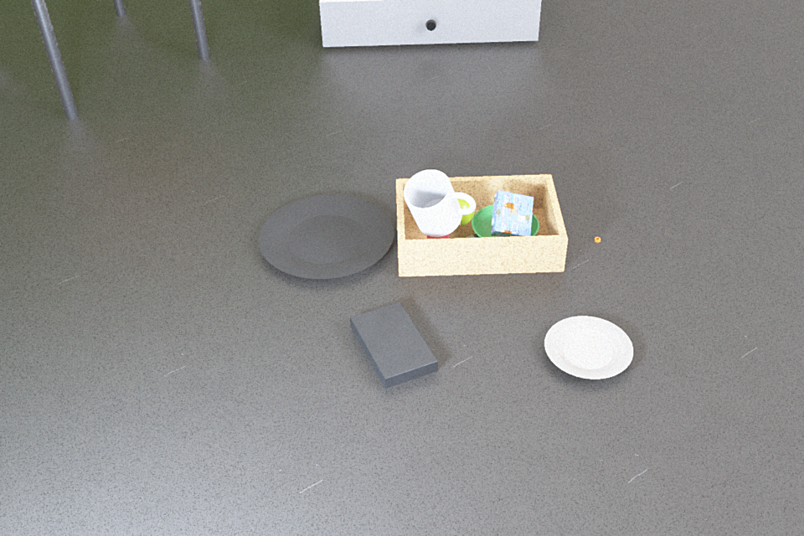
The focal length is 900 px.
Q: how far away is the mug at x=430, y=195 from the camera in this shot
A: It's 167 centimeters away.
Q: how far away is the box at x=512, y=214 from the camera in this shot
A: It's 166 centimeters away.
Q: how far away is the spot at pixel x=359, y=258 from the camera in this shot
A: It's 167 centimeters away.
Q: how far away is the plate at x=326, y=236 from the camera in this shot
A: It's 173 centimeters away.
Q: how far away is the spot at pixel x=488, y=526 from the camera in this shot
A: It's 124 centimeters away.
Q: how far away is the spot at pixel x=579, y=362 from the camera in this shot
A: It's 147 centimeters away.
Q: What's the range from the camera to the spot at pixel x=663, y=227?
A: It's roughly 173 centimeters from the lens.
